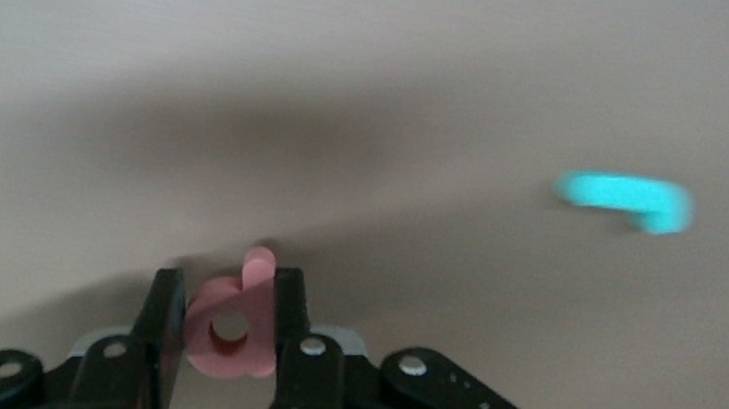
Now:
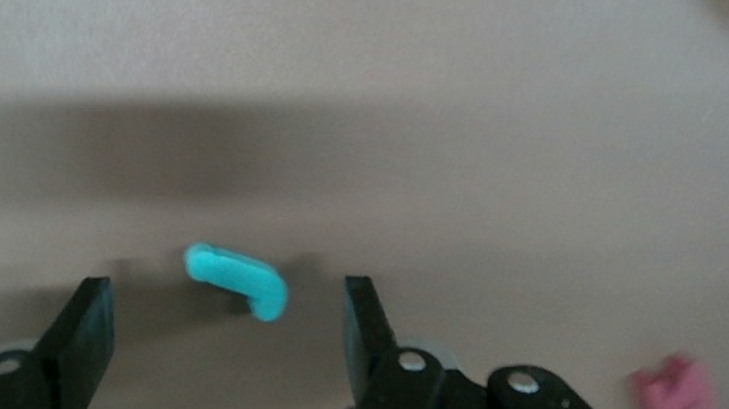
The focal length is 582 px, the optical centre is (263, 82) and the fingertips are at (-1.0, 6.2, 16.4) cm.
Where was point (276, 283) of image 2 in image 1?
[678, 194]
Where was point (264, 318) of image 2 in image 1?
[668, 231]
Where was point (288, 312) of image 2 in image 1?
[697, 221]
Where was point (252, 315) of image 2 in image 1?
[648, 231]
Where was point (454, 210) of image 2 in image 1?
out of view
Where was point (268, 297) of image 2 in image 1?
[670, 209]
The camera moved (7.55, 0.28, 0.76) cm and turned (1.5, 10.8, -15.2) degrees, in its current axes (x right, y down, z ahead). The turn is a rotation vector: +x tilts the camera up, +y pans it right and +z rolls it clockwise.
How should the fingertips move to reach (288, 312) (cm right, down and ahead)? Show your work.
Same point in image 1: (697, 221)
Lens distortion: small
Without the rotation = (697, 221) rotated by (-1.5, -10.8, 15.2) degrees = (503, 307)
Parallax in x = 503 − 288 = 215 px
Pixels from centre = 503 − 263 = 240 px
Depth = (focal length × move right − pixels from centre × move ahead) ÷ parallax = (582 × 7.55 − 240 × 0.76) ÷ 215 = (4394.1 − 182.4) ÷ 215 = 4211.7 ÷ 215 = 19.6 cm
Right of the camera = (x − centre x) × depth ÷ focal length = (288 − 263) × 19.6 ÷ 582 = 0.8 cm
Down from the camera = (y − centre y) × depth ÷ focal length = (312 − 82) × 19.6 ÷ 582 = 7.7 cm
Offset = (right, down, depth) − fingertips = (0.8, 7.7, 19.6) − (-1.0, 6.2, 16.4) = (1.8, 1.5, 3.2) cm
Would closing now pinch that exact spot? no
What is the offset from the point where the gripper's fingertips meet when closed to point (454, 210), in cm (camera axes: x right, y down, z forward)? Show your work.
Same point in image 1: out of view, so can't triangulate
Depth by eye ≈ 19.8 cm
Right of the camera = (x − centre x) × depth ÷ focal length = (454 − 263) × 19.8 ÷ 582 = 6.5 cm
Down from the camera = (y − centre y) × depth ÷ focal length = (210 − 82) × 19.8 ÷ 582 = 4.4 cm
Offset = (right, down, depth) − fingertips = (6.5, 4.4, 19.8) − (-1.0, 6.2, 16.4) = (7.5, -1.8, 3.4) cm
Would closing now pinch that exact spot? no
